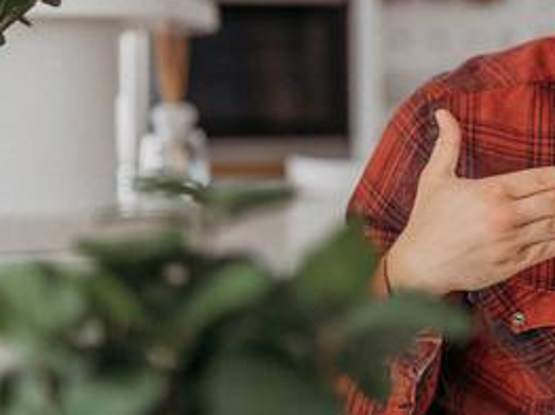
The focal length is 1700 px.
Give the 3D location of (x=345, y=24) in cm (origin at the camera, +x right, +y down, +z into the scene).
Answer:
(23, -64, 589)

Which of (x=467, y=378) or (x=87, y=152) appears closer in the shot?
(x=467, y=378)

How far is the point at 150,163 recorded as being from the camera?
12.6 feet

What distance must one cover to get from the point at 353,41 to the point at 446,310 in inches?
209

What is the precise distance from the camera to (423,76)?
6091 mm

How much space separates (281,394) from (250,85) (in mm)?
5246

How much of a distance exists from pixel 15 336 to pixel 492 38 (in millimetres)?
5668

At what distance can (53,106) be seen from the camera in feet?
7.58

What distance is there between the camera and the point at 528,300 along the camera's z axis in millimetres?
1719

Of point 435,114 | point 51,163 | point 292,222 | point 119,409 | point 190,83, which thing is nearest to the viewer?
point 119,409

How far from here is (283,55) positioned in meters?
5.84

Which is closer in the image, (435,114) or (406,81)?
(435,114)

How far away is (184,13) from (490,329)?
0.99 metres

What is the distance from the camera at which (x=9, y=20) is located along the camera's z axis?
4.22 ft

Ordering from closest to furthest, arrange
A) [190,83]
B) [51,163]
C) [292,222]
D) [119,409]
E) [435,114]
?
[119,409]
[435,114]
[51,163]
[292,222]
[190,83]

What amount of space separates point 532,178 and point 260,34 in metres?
4.46

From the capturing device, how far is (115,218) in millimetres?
731

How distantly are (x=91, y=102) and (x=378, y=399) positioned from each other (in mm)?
1752

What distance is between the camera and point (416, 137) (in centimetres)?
177

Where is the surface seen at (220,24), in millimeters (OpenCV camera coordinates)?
(-190, -616, 5731)

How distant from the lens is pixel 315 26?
586cm

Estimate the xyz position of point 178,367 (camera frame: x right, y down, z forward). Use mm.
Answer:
(-36, 58, 625)

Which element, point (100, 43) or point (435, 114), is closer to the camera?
point (435, 114)
